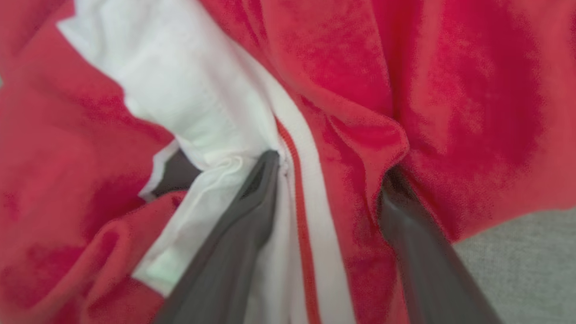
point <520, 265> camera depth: 3.1in
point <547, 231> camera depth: 3.0in
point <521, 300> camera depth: 3.2in
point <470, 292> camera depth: 2.3in
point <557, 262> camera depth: 3.0in
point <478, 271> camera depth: 3.2in
